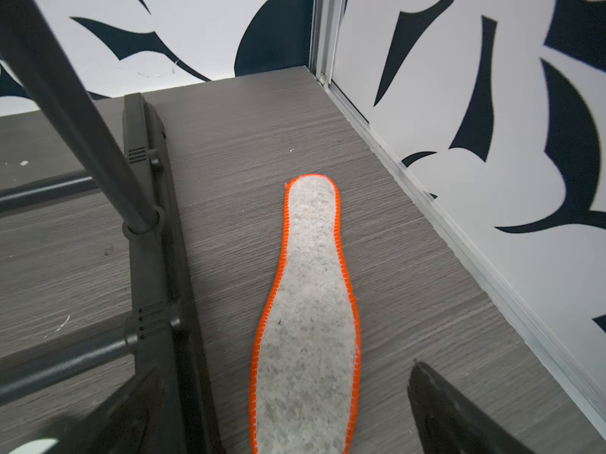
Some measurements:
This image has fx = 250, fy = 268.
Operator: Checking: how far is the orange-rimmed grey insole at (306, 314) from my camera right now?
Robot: Roughly 0.192 meters.
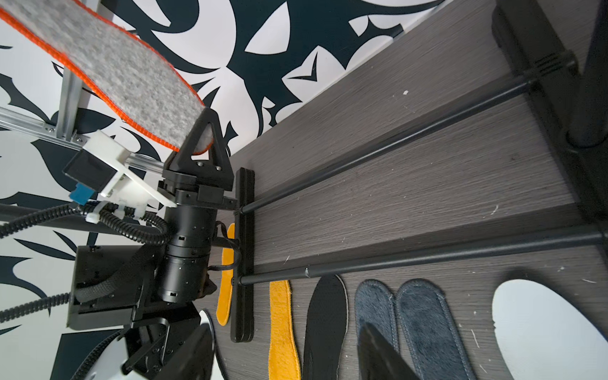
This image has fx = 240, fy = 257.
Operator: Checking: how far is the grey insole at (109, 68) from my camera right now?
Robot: Roughly 0.211 meters.
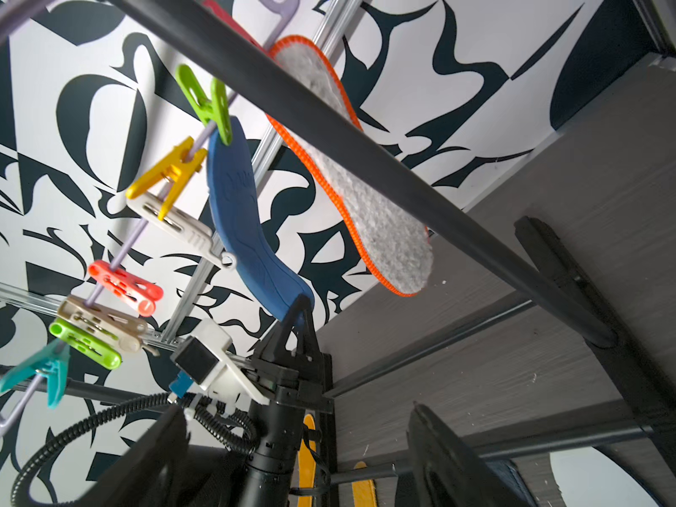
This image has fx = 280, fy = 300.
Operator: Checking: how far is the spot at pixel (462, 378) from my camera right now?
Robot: Roughly 0.497 meters.
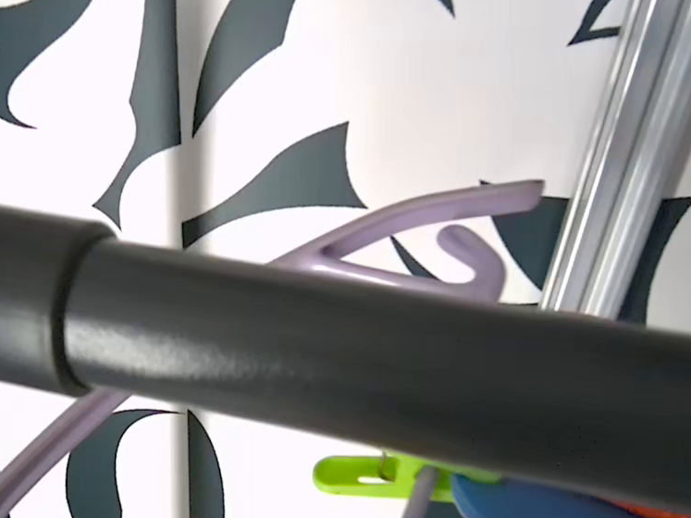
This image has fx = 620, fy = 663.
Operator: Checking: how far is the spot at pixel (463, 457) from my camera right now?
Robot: Roughly 0.077 meters.
